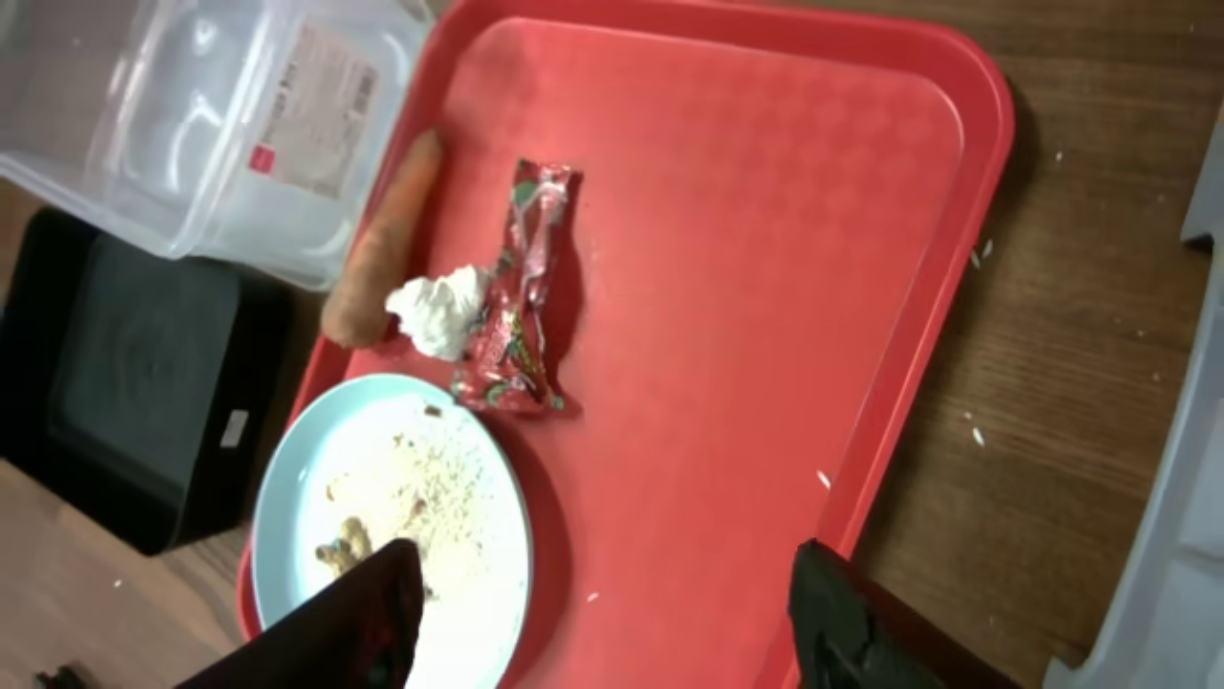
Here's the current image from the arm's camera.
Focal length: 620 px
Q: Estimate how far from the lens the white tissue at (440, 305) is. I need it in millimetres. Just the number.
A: 298
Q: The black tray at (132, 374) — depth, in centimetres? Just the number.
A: 45.1
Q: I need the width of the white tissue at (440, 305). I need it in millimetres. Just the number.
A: 45
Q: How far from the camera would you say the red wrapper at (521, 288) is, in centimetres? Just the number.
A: 29.7
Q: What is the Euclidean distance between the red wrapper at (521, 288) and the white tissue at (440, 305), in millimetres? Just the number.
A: 40
